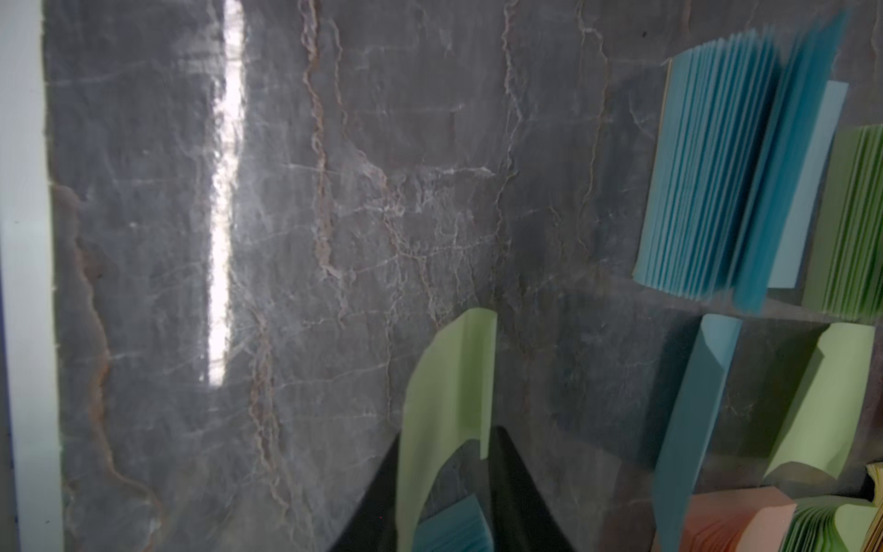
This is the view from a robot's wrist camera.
Give me the fingertip distance to the green page at pixel column 801, row 441. (Unit: mm) Number only.
211
